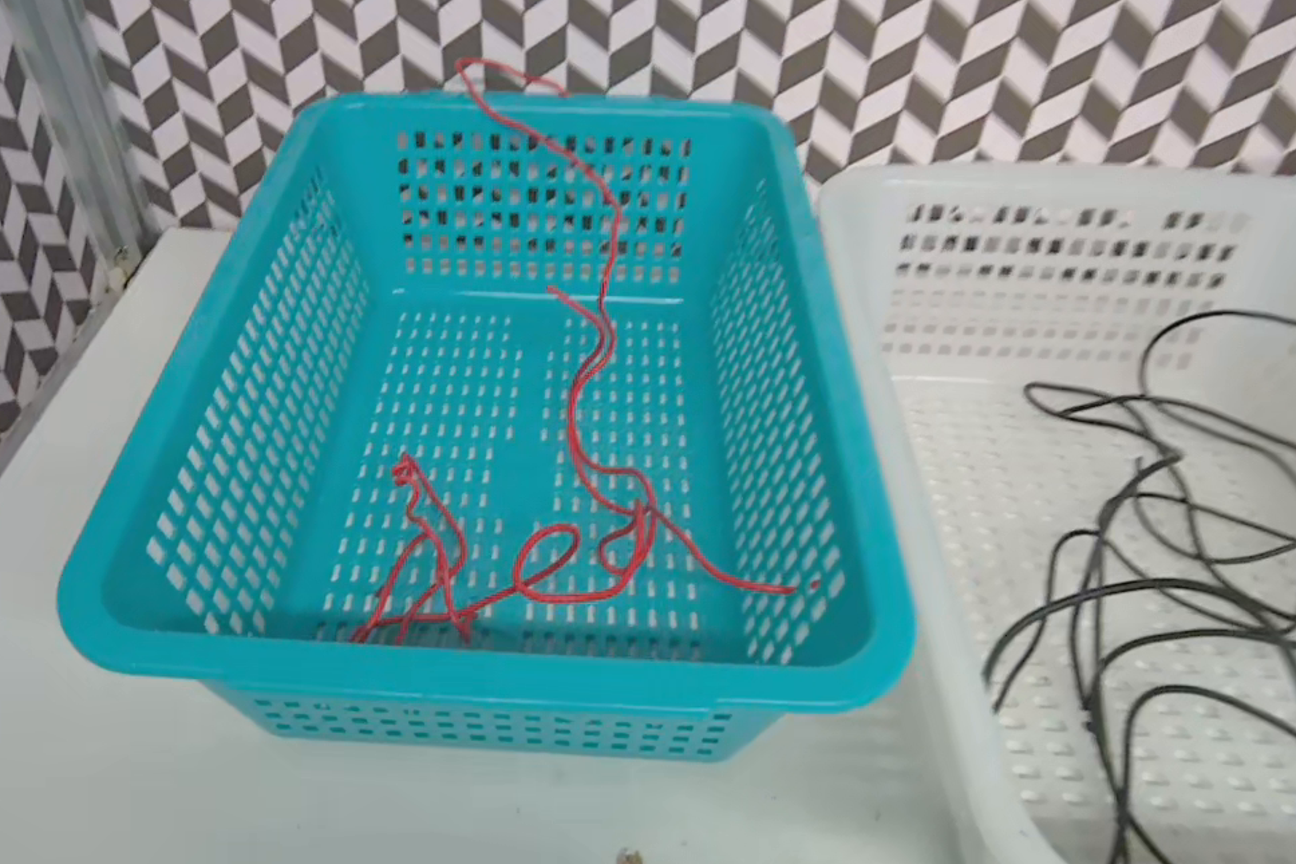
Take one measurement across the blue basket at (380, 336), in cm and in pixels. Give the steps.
Real span ≈ 26.2 cm
Opposite edges: (150, 399), (869, 440)
Span in the image = √((869 - 150)² + (440 - 399)²) = 720 px
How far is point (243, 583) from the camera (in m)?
0.376
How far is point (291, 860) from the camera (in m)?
0.337
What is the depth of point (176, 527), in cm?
32.9
